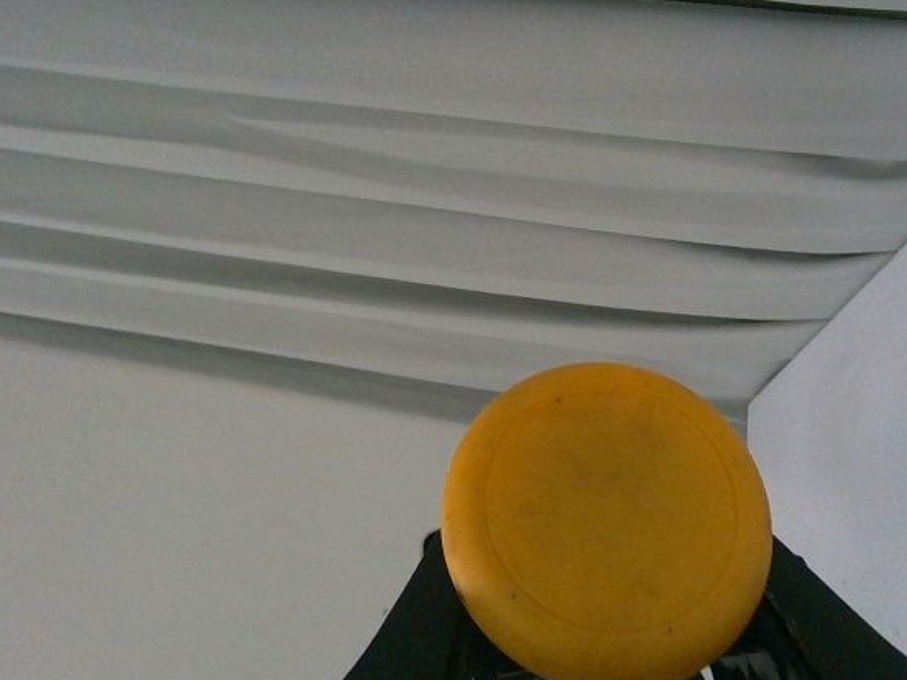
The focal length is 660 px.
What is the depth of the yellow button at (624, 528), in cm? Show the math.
Actual size ≈ 3.4 cm
Endpoints: (442, 528), (769, 528)
Apparent size = 769 - 442 = 327 px
Depth = focal length × actual size / apparent size = 660 × 3.4 / 327 = 6.9 cm
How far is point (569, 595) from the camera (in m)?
0.06
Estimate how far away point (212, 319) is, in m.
0.74
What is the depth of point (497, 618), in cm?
6.4
